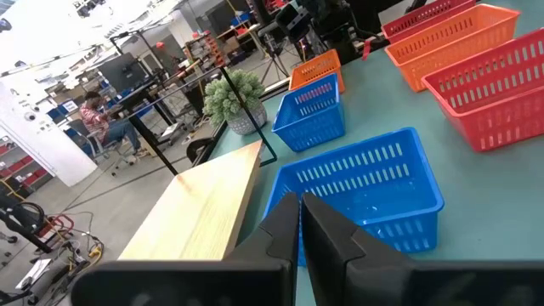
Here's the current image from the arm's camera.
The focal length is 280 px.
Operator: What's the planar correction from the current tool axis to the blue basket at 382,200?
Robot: To line the gripper up with the blue basket at 382,200 in its own frame, it should move 14.6 cm right and 14.1 cm down.
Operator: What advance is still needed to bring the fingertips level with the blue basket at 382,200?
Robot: The approach depth from the fingertips to the blue basket at 382,200 is about 25.6 cm.
